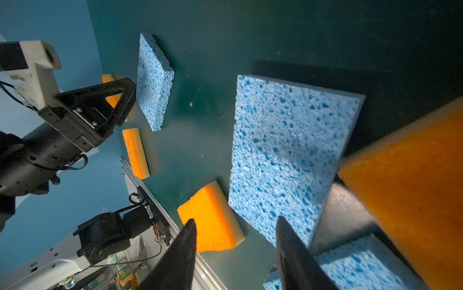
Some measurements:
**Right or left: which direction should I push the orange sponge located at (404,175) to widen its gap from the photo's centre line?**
Right

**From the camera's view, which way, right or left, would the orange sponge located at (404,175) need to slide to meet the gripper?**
Left

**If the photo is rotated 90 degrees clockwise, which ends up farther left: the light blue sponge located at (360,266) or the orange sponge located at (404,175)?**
The light blue sponge

